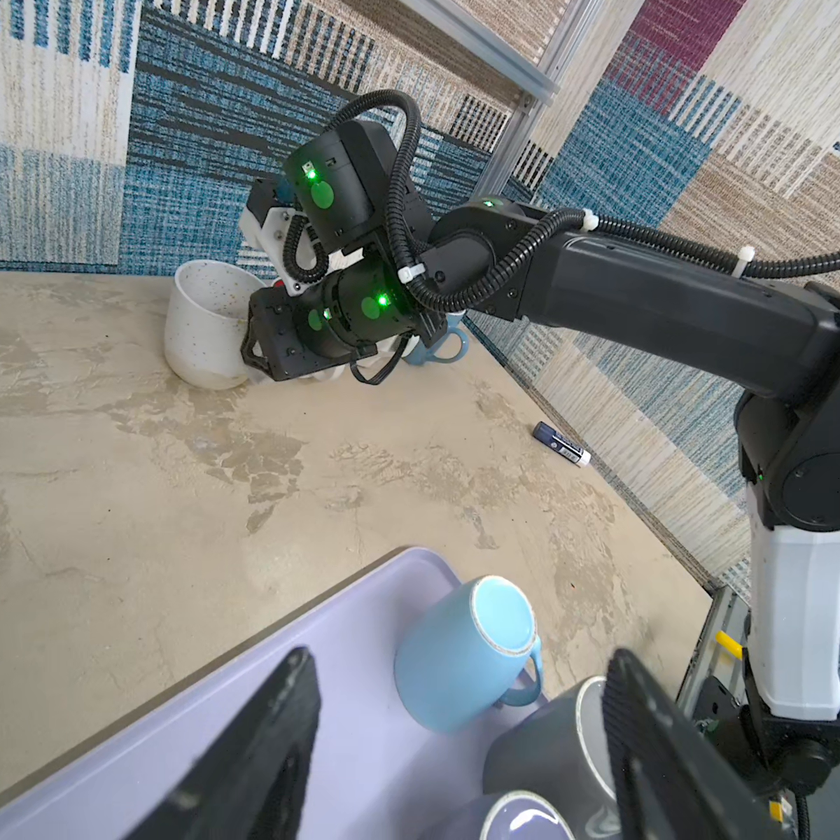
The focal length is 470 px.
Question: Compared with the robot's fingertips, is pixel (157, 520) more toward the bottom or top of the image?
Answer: top

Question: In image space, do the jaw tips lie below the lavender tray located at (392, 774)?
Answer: no

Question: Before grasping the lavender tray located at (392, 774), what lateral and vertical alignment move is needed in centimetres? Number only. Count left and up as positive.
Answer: [+5.0, -28.0]

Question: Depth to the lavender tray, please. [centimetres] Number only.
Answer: 33.3

